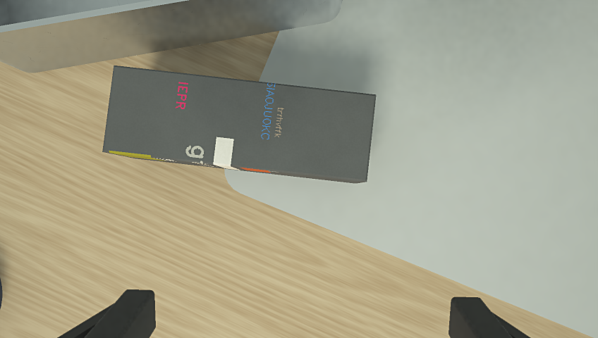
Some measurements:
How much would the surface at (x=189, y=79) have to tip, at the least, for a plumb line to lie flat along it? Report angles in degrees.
89 degrees
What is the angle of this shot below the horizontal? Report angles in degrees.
87 degrees
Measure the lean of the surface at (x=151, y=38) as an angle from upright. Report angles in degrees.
0 degrees
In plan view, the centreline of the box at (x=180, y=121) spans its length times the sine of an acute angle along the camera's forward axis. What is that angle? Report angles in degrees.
6 degrees
